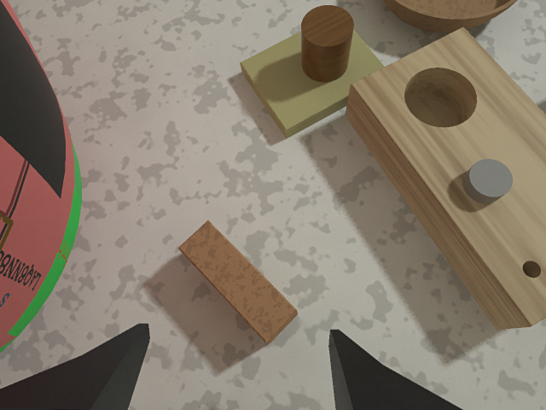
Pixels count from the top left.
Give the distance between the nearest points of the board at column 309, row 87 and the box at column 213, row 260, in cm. 7 cm
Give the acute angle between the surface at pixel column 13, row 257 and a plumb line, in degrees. 13°
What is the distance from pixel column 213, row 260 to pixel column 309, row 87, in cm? 11 cm
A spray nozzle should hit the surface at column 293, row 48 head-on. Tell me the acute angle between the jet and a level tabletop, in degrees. 90°
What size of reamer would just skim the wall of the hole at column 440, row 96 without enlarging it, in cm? 3 cm
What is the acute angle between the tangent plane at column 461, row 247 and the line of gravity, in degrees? 0°
